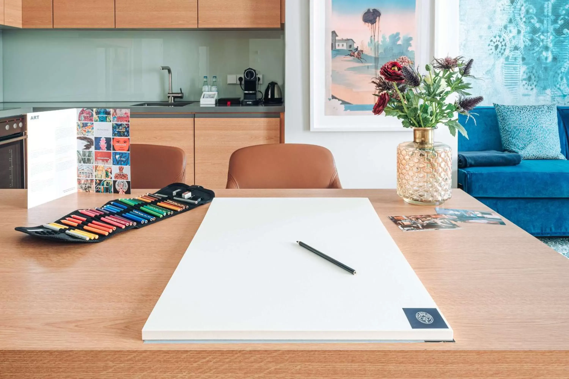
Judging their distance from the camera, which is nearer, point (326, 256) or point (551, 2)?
point (326, 256)

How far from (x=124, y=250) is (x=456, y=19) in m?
3.22

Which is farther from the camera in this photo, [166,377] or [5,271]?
[5,271]

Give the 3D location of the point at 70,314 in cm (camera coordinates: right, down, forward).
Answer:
(-30, 18, 76)

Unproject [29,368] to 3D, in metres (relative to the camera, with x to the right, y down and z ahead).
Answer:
(-0.31, 0.22, 0.66)

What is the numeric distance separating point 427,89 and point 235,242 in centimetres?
69

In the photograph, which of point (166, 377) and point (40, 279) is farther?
point (40, 279)

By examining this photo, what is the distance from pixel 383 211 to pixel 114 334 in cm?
88

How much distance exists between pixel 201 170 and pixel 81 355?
3402 mm

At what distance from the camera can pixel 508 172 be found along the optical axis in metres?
3.56

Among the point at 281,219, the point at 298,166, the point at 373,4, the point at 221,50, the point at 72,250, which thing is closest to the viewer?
the point at 72,250

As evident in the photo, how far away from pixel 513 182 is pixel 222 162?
2.02m

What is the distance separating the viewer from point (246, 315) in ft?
2.40

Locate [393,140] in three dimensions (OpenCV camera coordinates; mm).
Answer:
(765, -344, 3789)

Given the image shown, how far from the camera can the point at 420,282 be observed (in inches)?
34.0

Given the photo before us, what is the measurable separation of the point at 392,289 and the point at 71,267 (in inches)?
22.2

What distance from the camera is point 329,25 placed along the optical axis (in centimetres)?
367

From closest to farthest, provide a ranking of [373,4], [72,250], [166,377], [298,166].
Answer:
[166,377] < [72,250] < [298,166] < [373,4]

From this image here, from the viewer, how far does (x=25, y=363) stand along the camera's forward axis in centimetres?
66

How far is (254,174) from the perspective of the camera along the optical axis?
2.12m

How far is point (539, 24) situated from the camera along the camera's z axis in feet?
15.3

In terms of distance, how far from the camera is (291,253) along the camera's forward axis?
39.8 inches

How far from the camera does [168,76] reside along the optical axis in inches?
182
